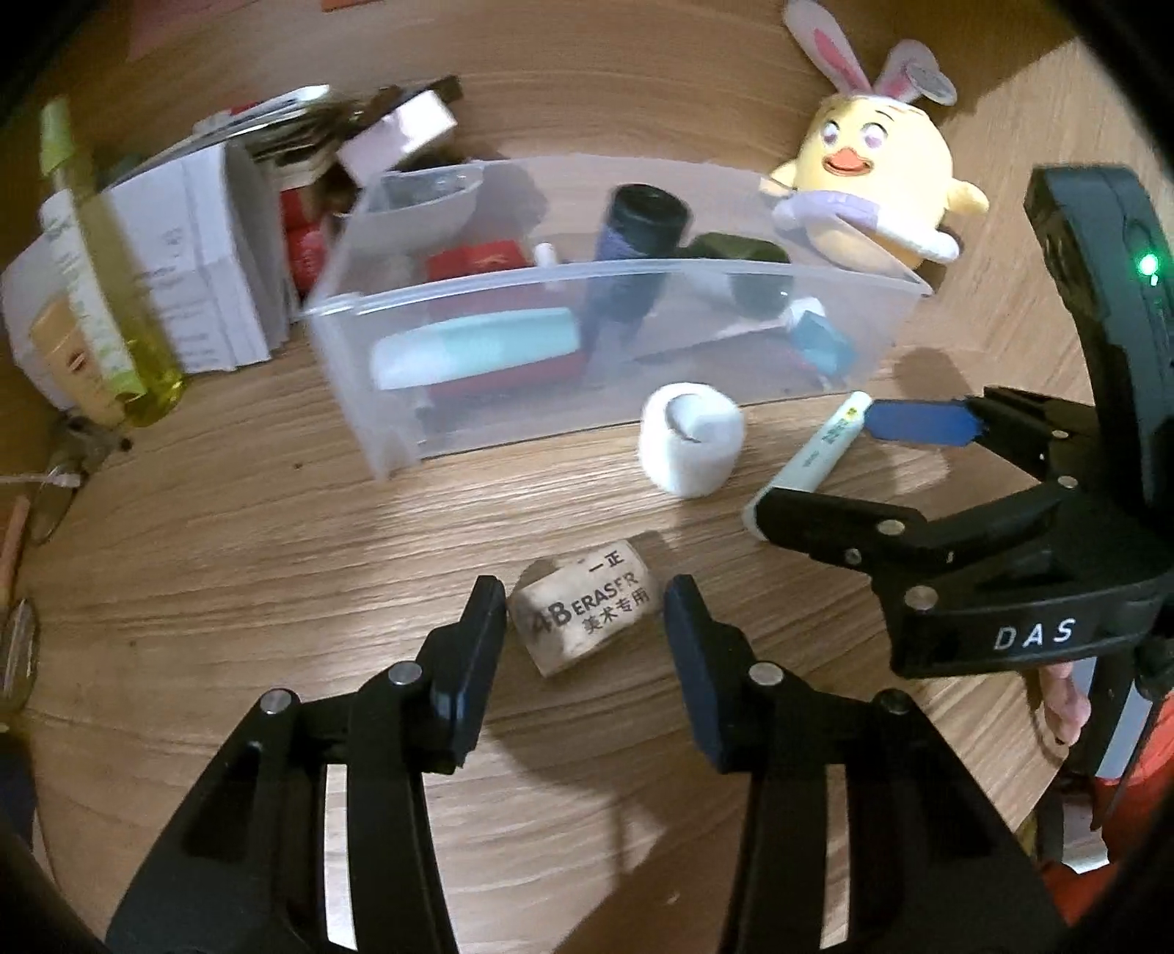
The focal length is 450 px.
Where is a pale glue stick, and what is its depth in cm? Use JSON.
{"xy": [805, 472], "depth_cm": 15.6}
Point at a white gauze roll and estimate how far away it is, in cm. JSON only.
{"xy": [674, 459], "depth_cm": 15.2}
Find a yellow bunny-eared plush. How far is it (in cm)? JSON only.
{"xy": [870, 147], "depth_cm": 22.8}
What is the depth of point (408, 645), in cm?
12.3
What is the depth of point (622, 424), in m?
0.186
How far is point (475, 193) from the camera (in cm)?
21.8
